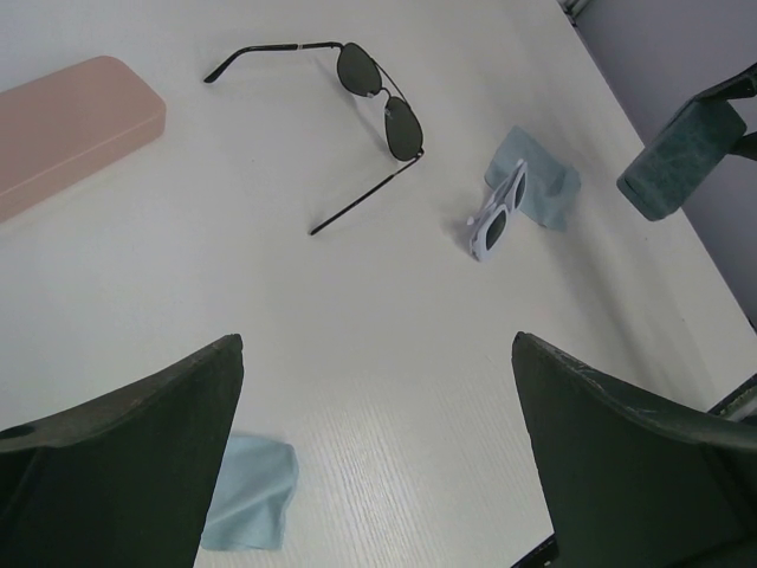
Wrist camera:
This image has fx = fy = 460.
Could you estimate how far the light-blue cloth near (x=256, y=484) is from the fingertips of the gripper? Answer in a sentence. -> The distance separating the light-blue cloth near (x=256, y=484) from the fingertips is 21.7cm.
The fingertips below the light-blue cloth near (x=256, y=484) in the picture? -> No.
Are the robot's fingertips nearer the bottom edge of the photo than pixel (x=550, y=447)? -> No.
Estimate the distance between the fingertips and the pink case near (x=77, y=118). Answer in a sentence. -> From the fingertips, the distance to the pink case comes to 31.6cm.
